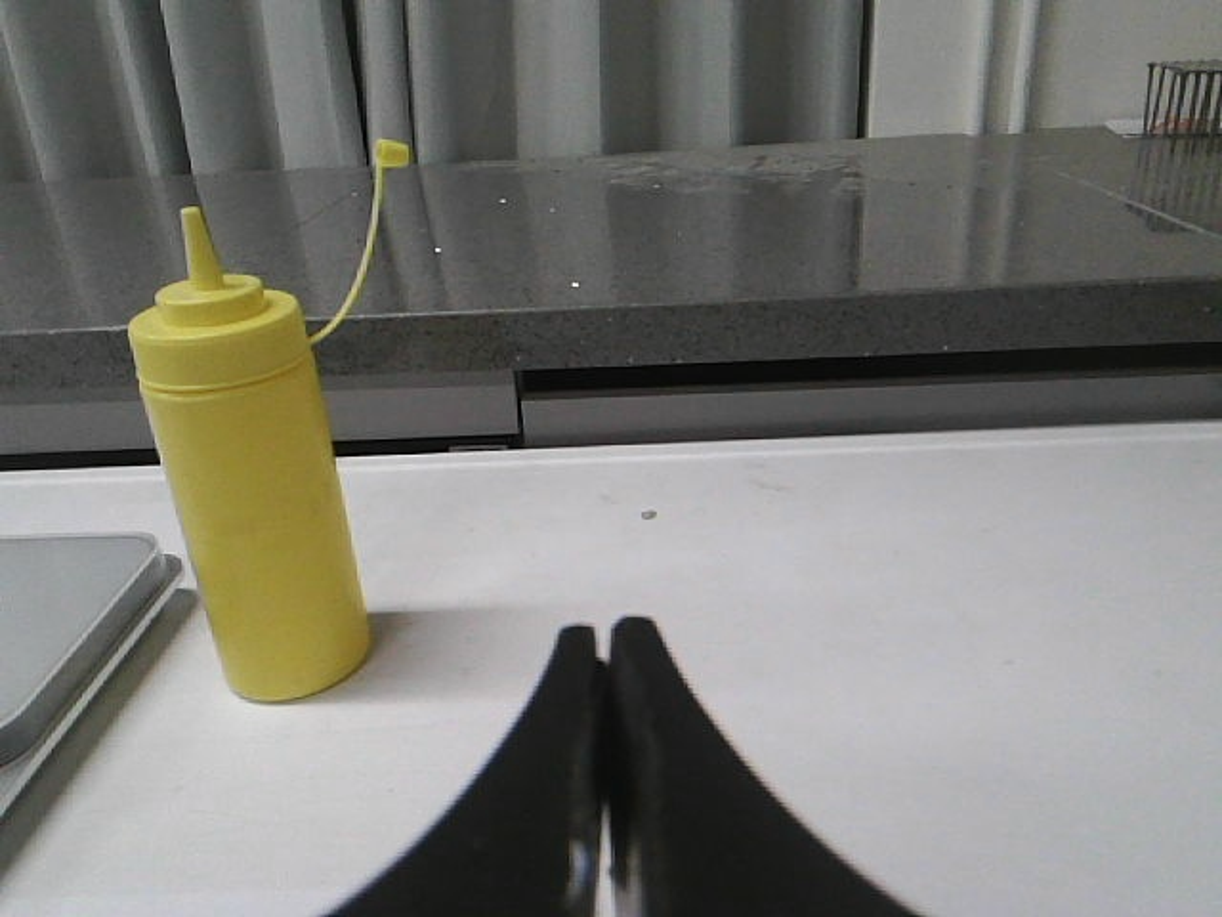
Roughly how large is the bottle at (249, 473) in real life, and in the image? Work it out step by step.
True span ≈ 19.9 cm
Endpoints: (190, 209), (299, 696)
Span in pixels = √((299 - 190)² + (696 - 209)²) = 499 px
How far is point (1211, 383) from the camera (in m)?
0.585
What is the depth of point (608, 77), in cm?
111.1
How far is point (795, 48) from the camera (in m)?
1.117
